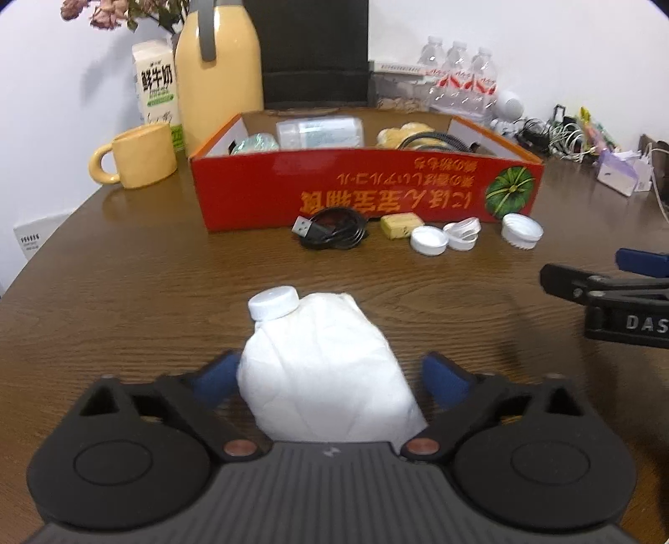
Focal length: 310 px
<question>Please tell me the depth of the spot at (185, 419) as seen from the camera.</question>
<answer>approx. 67 millimetres</answer>
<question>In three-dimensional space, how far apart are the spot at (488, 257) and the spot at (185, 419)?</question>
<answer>approx. 246 millimetres</answer>
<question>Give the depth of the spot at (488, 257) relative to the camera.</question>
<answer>approx. 238 millimetres</answer>
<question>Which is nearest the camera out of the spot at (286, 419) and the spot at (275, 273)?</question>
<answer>the spot at (286, 419)</answer>
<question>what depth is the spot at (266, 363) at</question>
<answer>approx. 128 millimetres</answer>
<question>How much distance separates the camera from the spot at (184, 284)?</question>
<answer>approx. 211 millimetres</answer>
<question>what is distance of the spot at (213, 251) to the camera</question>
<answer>approx. 242 millimetres</answer>
